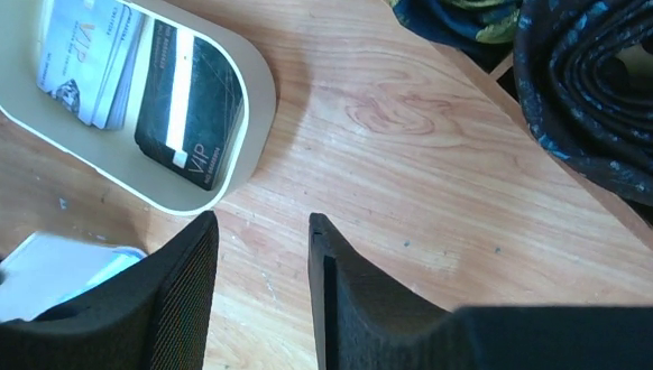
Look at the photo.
Give me the depth of pixel (158, 216).

About 32.4 cm.

What's the range from the camera to pixel (150, 187)?

About 27.5 cm.

What's the range from the camera to pixel (542, 3)?

About 15.1 cm.

What is the true 3D distance from pixel (141, 166) to pixel (119, 160)?

About 1.4 cm.

Please tell me the depth of pixel (112, 167) as seen from the camera.

About 27.8 cm.

How far away from the viewer does pixel (119, 160) sit?

About 28.6 cm.

Of pixel (141, 166) and pixel (140, 344), which one is farther from the camera?

Pixel (141, 166).

how far is it pixel (150, 187) to pixel (542, 3)

About 21.7 cm.

